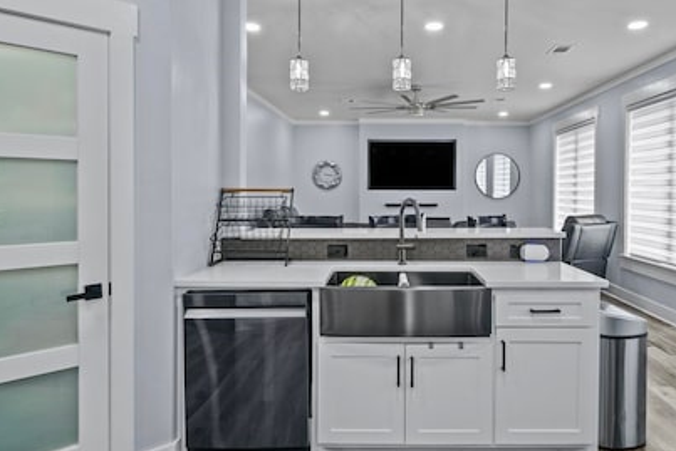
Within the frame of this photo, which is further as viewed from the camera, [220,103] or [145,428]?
[220,103]

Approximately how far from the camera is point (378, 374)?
2.33 meters

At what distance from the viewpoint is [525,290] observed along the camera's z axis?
225 cm

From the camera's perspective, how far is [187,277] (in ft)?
8.20

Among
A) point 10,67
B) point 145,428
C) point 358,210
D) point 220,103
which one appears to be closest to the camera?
point 10,67

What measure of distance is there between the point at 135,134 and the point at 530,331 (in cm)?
195

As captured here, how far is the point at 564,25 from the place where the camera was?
3776mm

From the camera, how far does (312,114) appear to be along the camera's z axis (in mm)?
8491

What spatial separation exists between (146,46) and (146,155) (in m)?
0.47

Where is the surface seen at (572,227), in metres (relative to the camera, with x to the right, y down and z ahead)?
(2.39, 0.02, 4.90)

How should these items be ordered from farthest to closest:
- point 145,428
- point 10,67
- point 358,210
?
point 358,210 > point 145,428 > point 10,67

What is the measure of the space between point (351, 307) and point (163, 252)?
88 centimetres

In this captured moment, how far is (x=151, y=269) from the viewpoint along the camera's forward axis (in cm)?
234

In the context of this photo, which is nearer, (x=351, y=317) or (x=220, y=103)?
(x=351, y=317)

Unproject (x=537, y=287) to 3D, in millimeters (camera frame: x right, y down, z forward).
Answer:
(916, 282, 2234)

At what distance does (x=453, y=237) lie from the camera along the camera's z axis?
291 centimetres

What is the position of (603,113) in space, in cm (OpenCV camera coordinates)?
(329, -139, 585)

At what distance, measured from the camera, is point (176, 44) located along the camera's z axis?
7.82 feet

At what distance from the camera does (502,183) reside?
9.05 meters

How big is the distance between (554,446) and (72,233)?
227 cm

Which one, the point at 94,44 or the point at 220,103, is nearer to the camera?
the point at 94,44

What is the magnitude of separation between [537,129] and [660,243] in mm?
4327

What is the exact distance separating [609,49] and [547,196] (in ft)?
13.4
